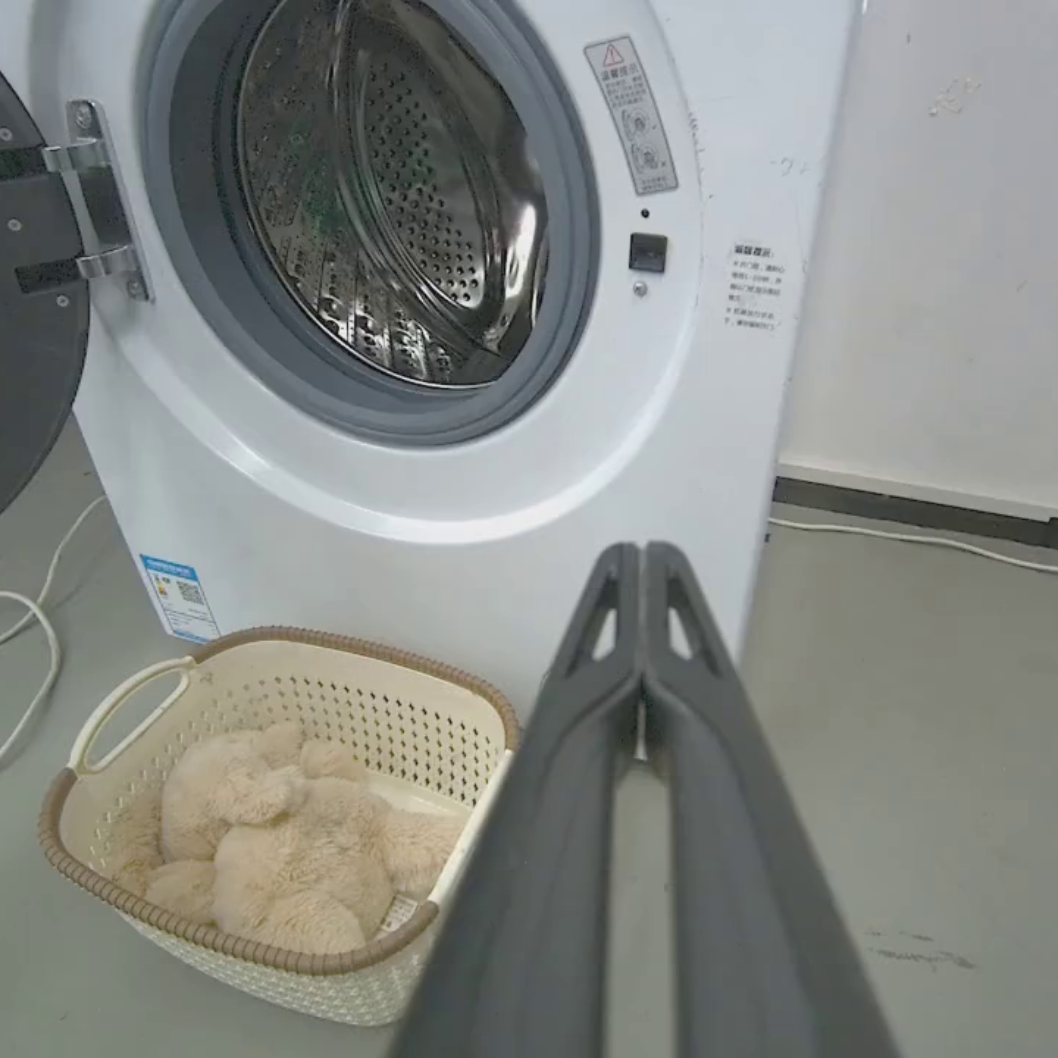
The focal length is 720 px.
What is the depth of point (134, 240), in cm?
53.0
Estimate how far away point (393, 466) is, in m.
0.58
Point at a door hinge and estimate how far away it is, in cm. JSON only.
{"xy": [77, 159], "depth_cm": 48.8}
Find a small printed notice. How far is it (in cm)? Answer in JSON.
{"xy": [756, 266], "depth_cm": 40.3}
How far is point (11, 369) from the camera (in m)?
0.50
